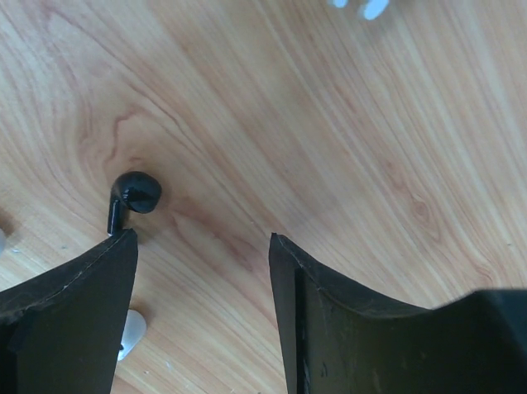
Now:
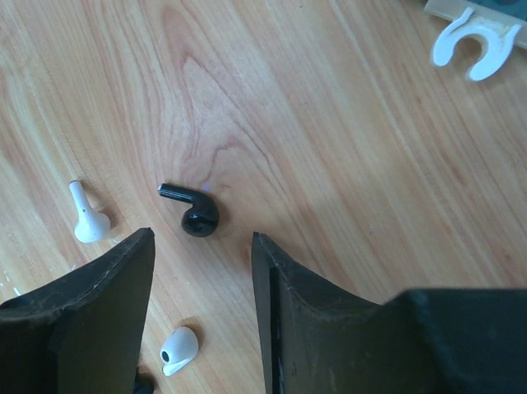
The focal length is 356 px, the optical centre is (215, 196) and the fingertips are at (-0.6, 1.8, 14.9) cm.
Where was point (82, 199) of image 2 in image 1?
out of view
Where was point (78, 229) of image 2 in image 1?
out of view
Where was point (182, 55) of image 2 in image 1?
[42, 11]
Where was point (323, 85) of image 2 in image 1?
[219, 32]
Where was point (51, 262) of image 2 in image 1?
out of view
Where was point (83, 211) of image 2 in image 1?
out of view
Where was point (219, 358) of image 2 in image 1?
[169, 325]
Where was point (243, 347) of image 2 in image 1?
[200, 314]
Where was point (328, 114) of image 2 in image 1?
[229, 63]
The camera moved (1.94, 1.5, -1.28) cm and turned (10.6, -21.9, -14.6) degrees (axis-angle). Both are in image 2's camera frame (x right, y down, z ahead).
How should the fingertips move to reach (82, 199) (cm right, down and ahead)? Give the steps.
In image 1: out of view, so can't triangulate
Depth ~ 16.9 cm
Right of the camera = (x - centre x) * depth / focal length = (82 - 215) * 16.9 / 356 = -6.3 cm
Down from the camera = (y - centre y) * depth / focal length = (199 - 196) * 16.9 / 356 = 0.1 cm
Offset = (right, down, depth) - fingertips = (-6.3, 0.1, 16.9) - (-0.6, 1.8, 14.9) = (-5.7, -1.7, 2.0) cm
Between the fingers? no
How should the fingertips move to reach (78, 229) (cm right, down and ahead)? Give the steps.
In image 1: out of view, so can't triangulate
Depth ~ 16.9 cm
Right of the camera = (x - centre x) * depth / focal length = (78 - 215) * 16.9 / 356 = -6.5 cm
Down from the camera = (y - centre y) * depth / focal length = (229 - 196) * 16.9 / 356 = 1.6 cm
Offset = (right, down, depth) - fingertips = (-6.5, 1.6, 16.9) - (-0.6, 1.8, 14.9) = (-5.9, -0.2, 2.0) cm
Between the fingers? no
